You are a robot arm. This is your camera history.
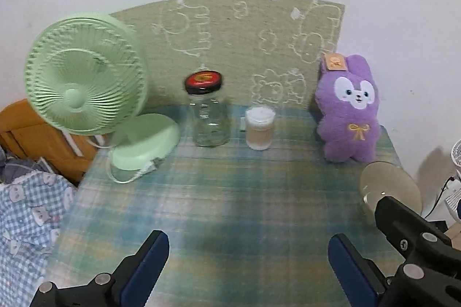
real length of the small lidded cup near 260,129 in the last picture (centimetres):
8.8
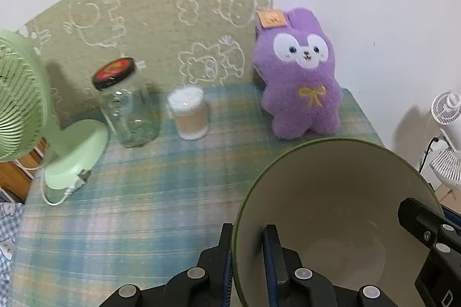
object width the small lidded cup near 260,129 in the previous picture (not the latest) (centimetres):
5.4
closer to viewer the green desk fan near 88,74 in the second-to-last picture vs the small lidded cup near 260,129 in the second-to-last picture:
green desk fan
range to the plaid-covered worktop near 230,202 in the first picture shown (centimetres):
37.0
